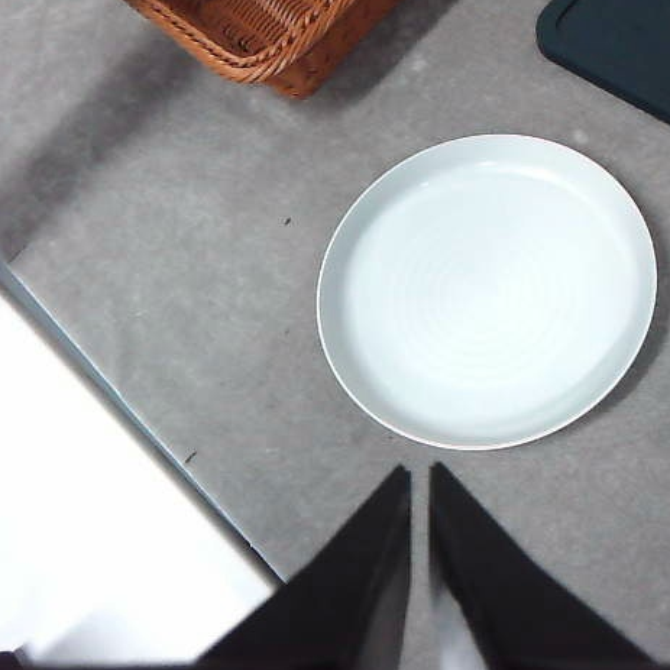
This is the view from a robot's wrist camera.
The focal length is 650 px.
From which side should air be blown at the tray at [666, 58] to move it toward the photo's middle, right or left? Right
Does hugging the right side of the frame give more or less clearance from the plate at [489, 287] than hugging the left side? Less
